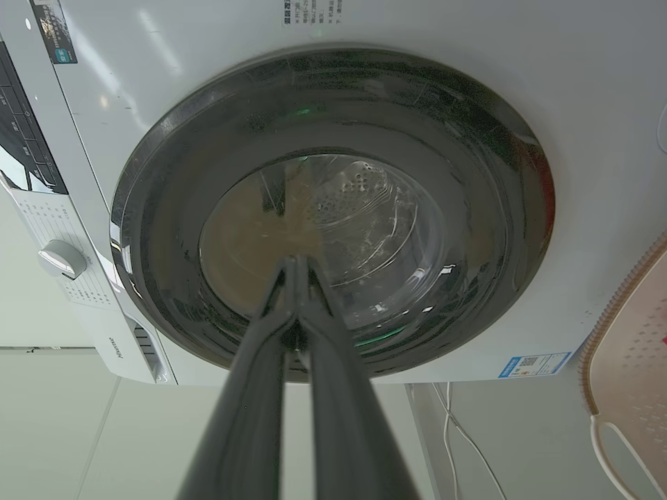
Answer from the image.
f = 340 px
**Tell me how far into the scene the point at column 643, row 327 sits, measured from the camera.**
45.2 centimetres

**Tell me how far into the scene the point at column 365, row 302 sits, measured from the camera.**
54.8 centimetres

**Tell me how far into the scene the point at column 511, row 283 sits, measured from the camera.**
46.1 centimetres

